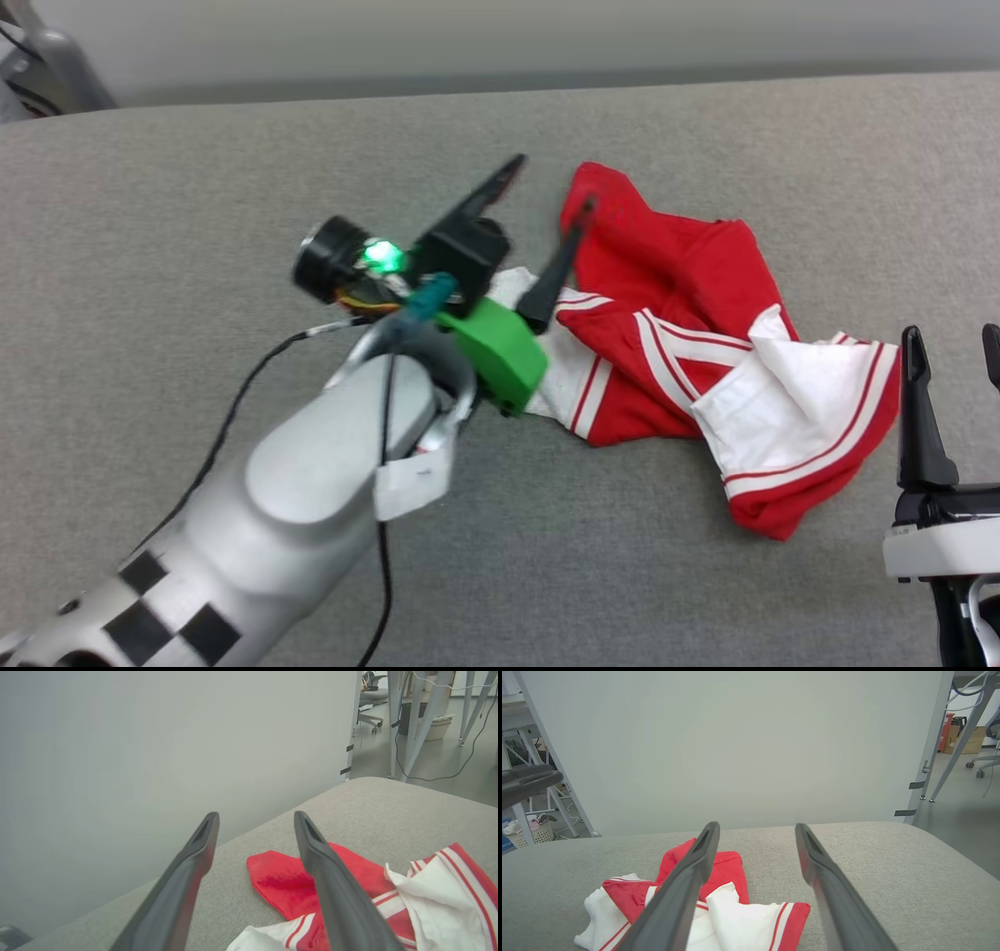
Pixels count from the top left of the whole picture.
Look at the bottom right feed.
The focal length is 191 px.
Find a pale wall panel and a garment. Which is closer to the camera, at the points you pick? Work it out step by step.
Pale wall panel: at (735, 748), depth ≈ 56.0 cm
Garment: at (724, 870), depth ≈ 27.0 cm
Comparison: 27.0 < 56.0
Closer to the camera: garment
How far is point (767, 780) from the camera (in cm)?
59.3
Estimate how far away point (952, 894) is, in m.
0.238
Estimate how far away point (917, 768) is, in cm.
53.4
